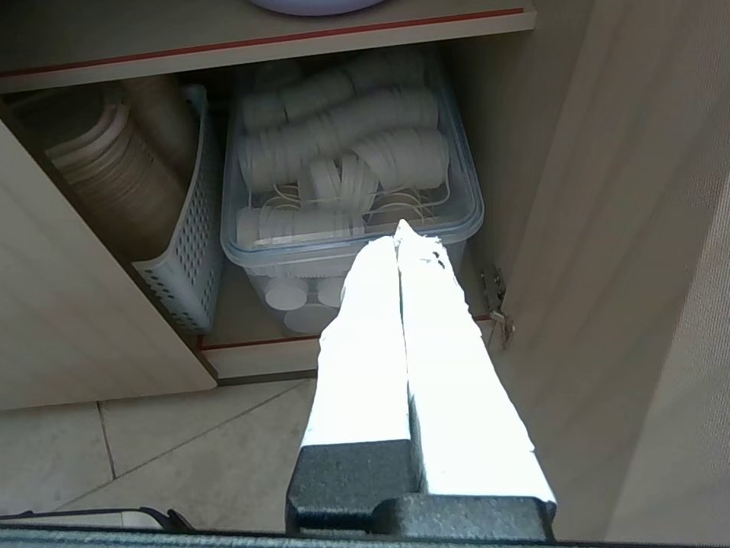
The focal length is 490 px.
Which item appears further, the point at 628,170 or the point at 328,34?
the point at 328,34

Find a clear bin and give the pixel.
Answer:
[355,229]

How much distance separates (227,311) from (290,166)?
0.833 ft

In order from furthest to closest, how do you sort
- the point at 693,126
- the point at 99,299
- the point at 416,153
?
the point at 416,153 > the point at 99,299 > the point at 693,126

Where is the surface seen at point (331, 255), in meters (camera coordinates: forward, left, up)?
(0.552, 0.038, 0.021)

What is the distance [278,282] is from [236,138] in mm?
212

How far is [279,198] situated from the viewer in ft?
2.135

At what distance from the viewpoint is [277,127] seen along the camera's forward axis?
691 mm

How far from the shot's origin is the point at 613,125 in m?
0.321

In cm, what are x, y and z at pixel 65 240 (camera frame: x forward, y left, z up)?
(43.5, 27.1, 3.0)

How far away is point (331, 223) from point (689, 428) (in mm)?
398

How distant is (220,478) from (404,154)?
1.742 ft

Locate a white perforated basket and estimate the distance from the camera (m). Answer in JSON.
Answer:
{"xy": [188, 258], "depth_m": 0.659}

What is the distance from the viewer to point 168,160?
66.5 centimetres

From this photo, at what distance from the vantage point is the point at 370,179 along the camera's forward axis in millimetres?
630

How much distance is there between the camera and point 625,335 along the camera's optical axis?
354 millimetres

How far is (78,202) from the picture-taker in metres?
0.415

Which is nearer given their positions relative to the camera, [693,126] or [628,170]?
[693,126]

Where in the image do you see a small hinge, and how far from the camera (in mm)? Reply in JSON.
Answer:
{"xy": [498, 304], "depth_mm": 634}

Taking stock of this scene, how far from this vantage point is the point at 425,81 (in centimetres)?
73.3
